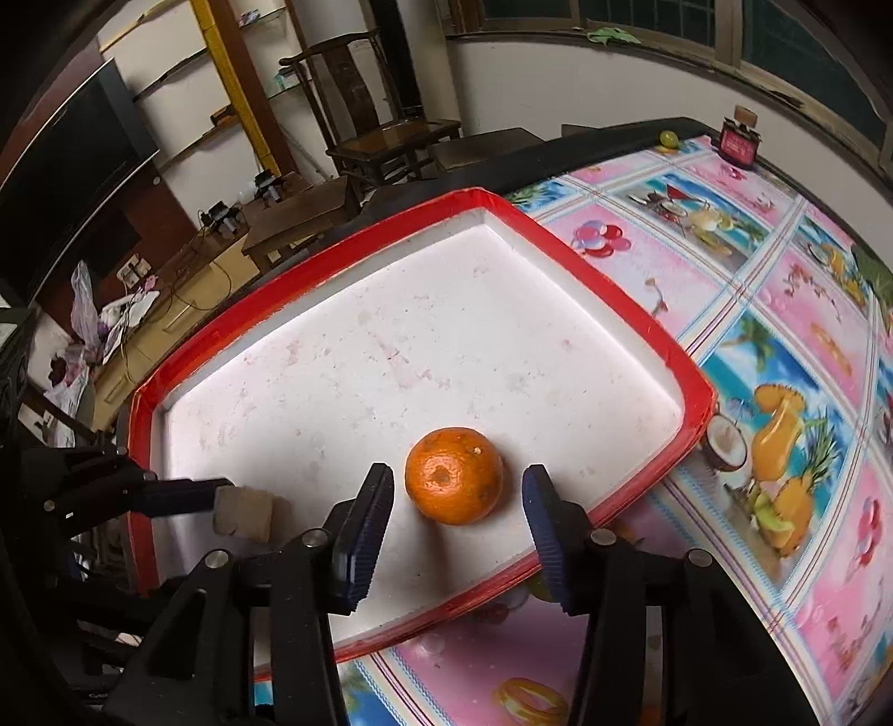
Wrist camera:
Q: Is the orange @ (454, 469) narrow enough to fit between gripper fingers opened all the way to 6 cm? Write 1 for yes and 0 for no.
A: 1
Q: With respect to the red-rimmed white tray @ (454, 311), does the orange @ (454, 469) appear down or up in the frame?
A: down
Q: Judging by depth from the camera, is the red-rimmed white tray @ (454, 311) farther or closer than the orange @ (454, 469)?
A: farther
